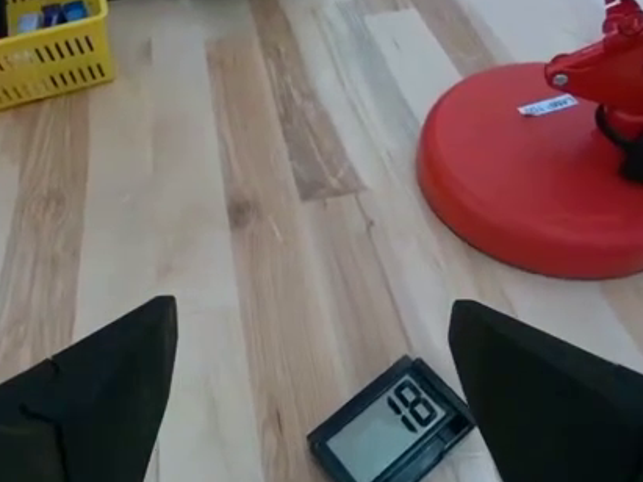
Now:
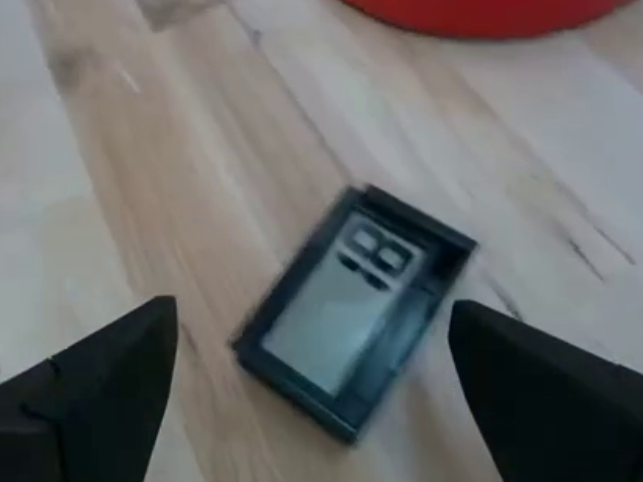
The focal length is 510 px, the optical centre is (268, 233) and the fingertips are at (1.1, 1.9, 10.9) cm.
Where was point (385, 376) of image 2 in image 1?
out of view
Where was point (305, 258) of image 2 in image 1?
[366, 394]
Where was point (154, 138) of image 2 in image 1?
[285, 279]
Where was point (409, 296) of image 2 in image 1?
[429, 440]
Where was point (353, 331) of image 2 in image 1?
[387, 453]
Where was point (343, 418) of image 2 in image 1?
out of view
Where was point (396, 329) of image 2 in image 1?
[416, 460]
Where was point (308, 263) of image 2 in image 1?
[368, 398]
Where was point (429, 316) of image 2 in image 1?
[439, 459]
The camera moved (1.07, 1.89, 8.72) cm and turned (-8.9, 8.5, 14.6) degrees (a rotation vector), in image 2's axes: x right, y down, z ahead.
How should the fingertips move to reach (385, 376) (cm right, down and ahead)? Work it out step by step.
Match in image 1: out of view, so can't triangulate
Depth ≈ 12.5 cm
Right of the camera = (x − centre x) × depth ÷ focal length = (385 − 268) × 12.5 ÷ 510 = 2.9 cm
Down from the camera = (y − centre y) × depth ÷ focal length = (376 − 233) × 12.5 ÷ 510 = 3.5 cm
From the fingertips = (right, down, depth) − fingertips = (2.9, 3.5, 12.5) − (1.1, 1.9, 10.9) = (1.8, 1.6, 1.6) cm
If I closed now, would that point be between the fingertips? no
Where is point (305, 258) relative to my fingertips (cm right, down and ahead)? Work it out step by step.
Match in image 1: (366, 394)
Lens distortion: small
Corrected for the turn = (366, 394) rotated by (8.9, -8.5, -14.6) degrees = (313, 290)
Parallax in y = 290 − 258 = 32 px
Pixels from centre = 290 − 233 = 57 px
Depth = (focal length × move down − pixels from centre × move ahead) ÷ parallax = (510 × 1.89 − 57 × 8.72) ÷ 32 = (963.9 − 497.04) ÷ 32 = 466.86 ÷ 32 = 14.6 cm
Right of the camera = (x − centre x) × depth ÷ focal length = (305 − 268) × 14.6 ÷ 510 = 1.1 cm
Down from the camera = (y − centre y) × depth ÷ focal length = (258 − 233) × 14.6 ÷ 510 = 0.7 cm
From the fingertips = (right, down, depth) − fingertips = (1.1, 0.7, 14.6) − (1.1, 1.9, 10.9) = (0.0, -1.2, 3.7) cm
If I closed now, would that point be between the fingertips? no
